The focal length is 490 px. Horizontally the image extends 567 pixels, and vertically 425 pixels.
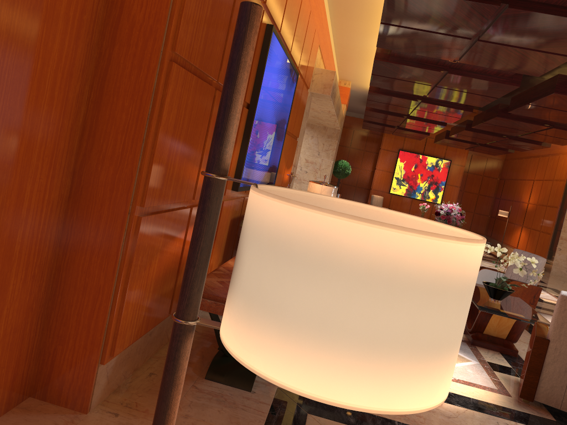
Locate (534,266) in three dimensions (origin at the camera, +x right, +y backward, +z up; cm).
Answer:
(263, -514, -77)

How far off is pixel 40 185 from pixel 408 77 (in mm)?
6980

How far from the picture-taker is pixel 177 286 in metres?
3.35

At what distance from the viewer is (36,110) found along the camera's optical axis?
6.86 ft

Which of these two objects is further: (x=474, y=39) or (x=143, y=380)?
(x=474, y=39)

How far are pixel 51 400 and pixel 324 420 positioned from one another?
1537 mm

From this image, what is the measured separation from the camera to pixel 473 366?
453 cm

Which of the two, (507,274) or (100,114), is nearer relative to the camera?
(100,114)

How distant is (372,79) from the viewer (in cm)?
902

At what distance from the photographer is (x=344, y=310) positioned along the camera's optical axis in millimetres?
491

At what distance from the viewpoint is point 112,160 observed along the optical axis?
2.44 meters

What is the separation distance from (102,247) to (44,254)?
268 millimetres

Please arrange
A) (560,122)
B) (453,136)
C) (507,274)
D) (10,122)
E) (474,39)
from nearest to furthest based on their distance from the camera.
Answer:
(10,122) < (474,39) < (507,274) < (560,122) < (453,136)

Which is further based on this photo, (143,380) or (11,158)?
(143,380)

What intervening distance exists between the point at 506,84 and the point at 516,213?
457 inches

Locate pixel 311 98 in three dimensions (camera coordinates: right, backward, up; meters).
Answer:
(0.50, -8.83, 1.70)

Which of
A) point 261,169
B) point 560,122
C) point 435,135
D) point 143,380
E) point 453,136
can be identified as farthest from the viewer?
point 435,135

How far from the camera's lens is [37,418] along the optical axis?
2.38 metres

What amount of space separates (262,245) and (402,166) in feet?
61.8

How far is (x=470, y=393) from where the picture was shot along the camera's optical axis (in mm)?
3870

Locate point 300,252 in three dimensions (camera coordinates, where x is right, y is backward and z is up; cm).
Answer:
(2, -51, -6)

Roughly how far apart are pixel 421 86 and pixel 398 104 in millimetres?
2470

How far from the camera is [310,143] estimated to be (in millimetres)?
14615
